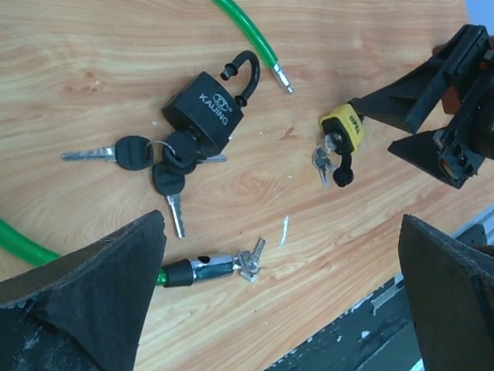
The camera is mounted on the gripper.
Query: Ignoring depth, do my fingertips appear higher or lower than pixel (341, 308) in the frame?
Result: Higher.
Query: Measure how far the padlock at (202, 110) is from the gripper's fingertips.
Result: Around 7.8 in.
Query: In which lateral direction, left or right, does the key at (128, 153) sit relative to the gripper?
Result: Left.
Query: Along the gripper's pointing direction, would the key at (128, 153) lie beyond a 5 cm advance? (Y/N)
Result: Y.
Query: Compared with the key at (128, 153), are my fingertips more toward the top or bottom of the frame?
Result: Bottom.
